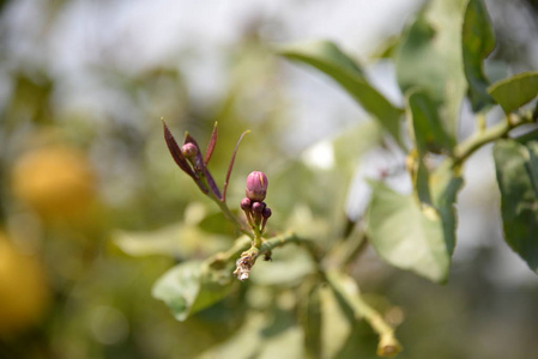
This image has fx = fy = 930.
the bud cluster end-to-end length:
2.0 cm
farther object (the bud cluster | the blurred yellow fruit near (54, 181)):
the blurred yellow fruit
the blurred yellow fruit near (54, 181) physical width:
6.3 cm
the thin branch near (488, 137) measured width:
0.5 cm
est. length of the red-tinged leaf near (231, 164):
2.4 cm
